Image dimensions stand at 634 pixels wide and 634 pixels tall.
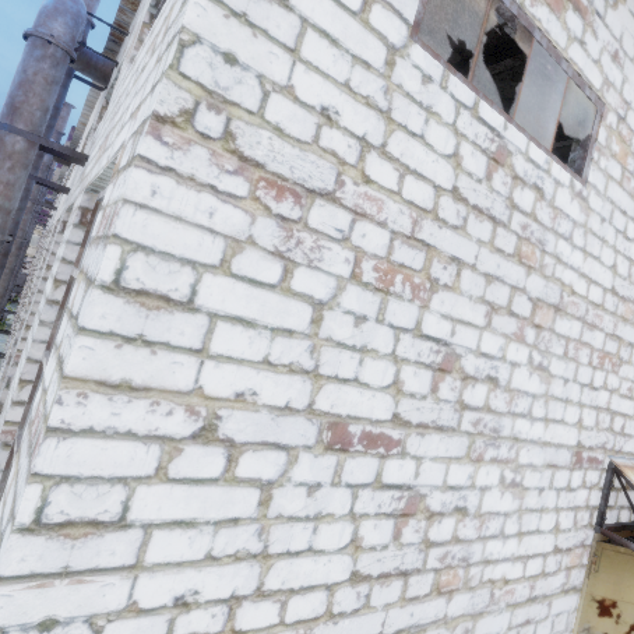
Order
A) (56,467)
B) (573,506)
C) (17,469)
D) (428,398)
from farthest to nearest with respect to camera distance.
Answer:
(573,506)
(428,398)
(17,469)
(56,467)

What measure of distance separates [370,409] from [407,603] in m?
1.92

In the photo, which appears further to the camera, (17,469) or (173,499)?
(17,469)

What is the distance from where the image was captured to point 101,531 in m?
2.69

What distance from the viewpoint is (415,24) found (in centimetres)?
331

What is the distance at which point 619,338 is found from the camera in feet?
18.3

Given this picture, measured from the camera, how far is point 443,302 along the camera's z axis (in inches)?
150

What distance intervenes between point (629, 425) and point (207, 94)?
266 inches

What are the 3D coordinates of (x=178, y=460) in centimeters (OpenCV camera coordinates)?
(-82, 85, 285)

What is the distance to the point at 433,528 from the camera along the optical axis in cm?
413

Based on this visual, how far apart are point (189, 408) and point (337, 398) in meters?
1.07

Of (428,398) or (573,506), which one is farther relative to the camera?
(573,506)

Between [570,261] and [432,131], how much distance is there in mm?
2481

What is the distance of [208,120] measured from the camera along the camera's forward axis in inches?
104

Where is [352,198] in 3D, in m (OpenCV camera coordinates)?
(0.27, -0.87, 3.21)

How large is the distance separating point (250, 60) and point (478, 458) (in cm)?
393

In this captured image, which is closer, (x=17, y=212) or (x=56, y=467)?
(x=56, y=467)

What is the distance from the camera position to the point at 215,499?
9.86 feet

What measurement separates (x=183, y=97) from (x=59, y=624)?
2.95 meters

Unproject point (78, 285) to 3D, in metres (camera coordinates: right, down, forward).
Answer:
(-1.56, -0.22, 3.14)

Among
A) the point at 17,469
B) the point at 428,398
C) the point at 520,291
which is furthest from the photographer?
the point at 520,291

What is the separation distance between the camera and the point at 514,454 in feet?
15.3

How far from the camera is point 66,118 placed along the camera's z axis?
22443 millimetres
